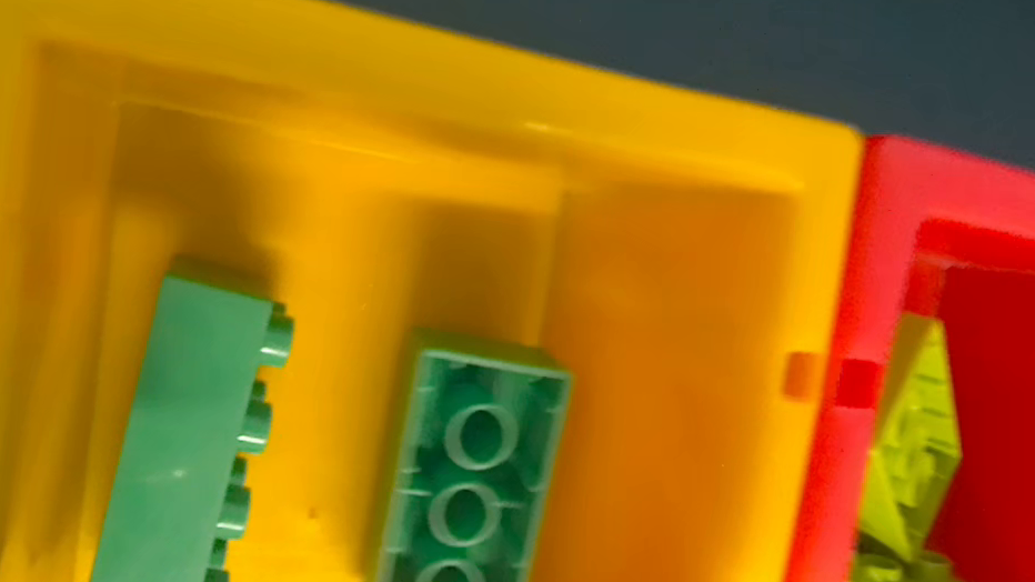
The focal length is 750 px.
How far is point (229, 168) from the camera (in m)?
0.158
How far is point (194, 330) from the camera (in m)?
0.130
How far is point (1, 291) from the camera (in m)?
0.083
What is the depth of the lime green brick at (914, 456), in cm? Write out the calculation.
Real size ≈ 5.2 cm
Edge pixels: (894, 552), (942, 325)
Apparent size = √((942 - 894)² + (552 - 325)²) = 232 px
Distance from the camera = focal length × real size / apparent size = 750 × 5.2 / 232 = 16.8 cm
